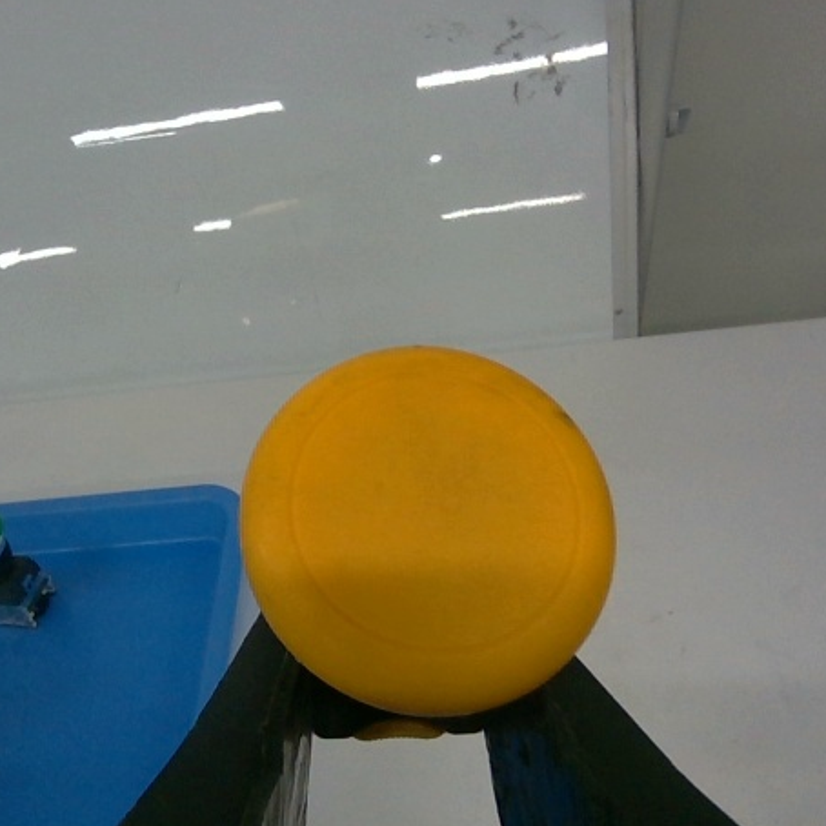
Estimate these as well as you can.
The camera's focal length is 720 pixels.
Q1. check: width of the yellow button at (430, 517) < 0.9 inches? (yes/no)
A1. No.

